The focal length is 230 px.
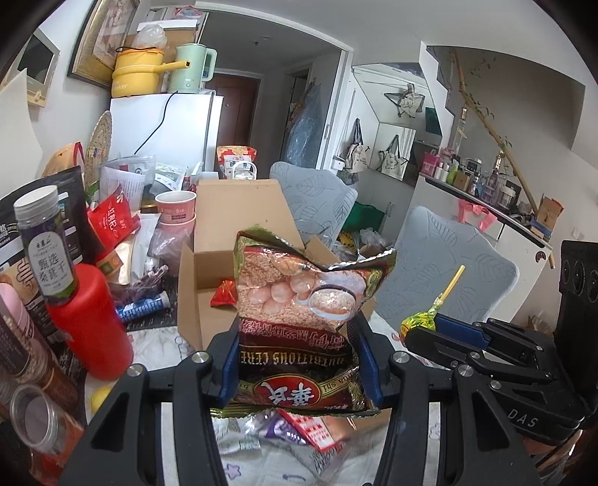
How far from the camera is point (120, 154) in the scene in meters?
0.665

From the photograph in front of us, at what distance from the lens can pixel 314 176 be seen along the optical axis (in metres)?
0.833

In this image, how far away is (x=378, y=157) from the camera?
7.225ft

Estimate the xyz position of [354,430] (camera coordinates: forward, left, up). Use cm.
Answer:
(20.0, -6.4, -20.3)

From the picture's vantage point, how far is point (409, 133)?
2.183 metres

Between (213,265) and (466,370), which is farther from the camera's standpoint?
(213,265)

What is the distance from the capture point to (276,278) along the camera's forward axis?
95 mm

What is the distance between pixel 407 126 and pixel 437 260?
2.237 metres

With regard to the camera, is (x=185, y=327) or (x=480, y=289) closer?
(x=185, y=327)

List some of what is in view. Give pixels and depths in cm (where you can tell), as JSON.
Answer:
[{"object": "cereal bag", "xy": [302, 299], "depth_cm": 8.9}, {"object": "lollipop", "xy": [422, 319], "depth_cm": 13.5}, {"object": "red bottle", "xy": [89, 318]}]

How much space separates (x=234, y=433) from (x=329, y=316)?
222mm

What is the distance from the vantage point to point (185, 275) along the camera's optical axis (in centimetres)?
30.7

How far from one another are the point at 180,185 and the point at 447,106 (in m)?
2.043

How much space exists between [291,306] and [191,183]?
53.2 cm

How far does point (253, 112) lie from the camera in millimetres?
3253

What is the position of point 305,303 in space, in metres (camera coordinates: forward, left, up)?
(0.088, -0.003, -0.019)

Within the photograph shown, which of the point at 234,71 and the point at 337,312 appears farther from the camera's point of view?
the point at 234,71

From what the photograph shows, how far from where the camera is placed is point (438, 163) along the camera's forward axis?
140.9cm
